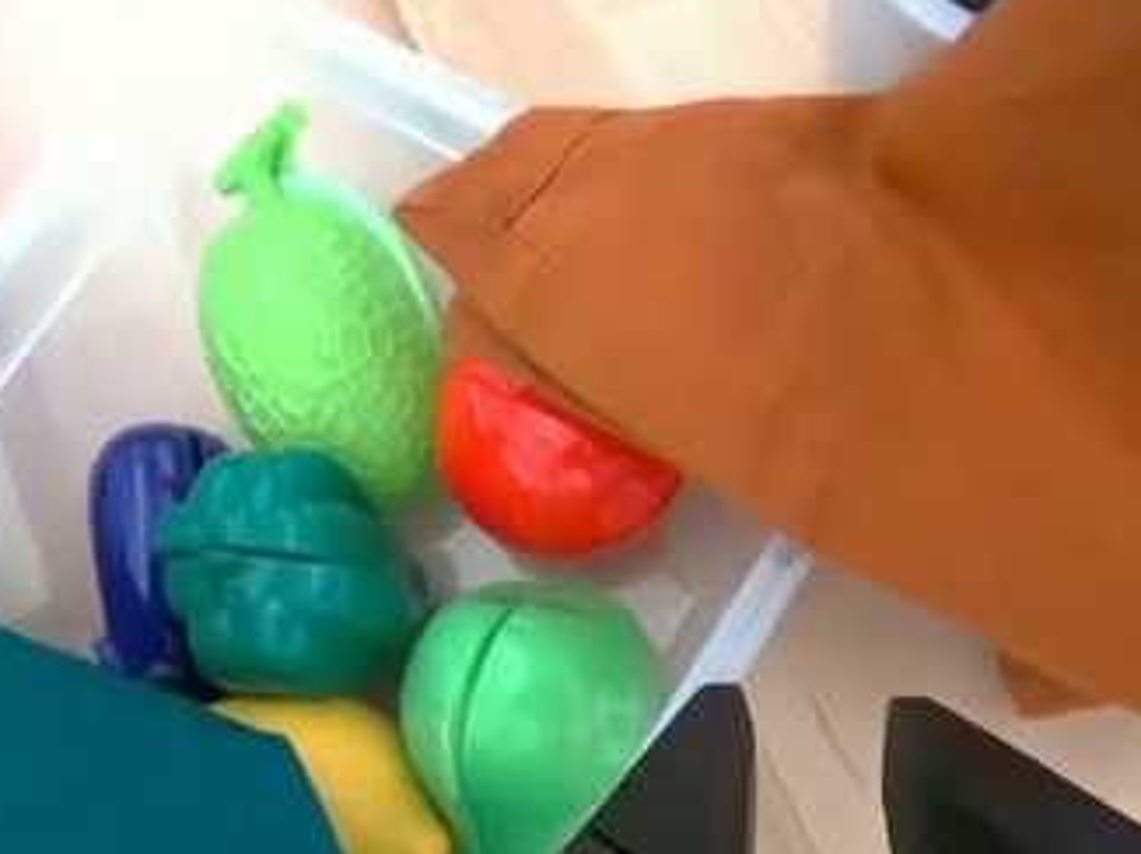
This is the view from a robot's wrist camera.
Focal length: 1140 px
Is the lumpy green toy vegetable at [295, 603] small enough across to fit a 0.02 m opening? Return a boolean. False
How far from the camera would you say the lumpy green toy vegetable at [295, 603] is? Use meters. 0.215 m
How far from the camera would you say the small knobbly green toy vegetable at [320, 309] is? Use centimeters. 23.7 cm
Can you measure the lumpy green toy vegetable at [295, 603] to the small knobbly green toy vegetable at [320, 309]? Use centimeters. 6.5 cm
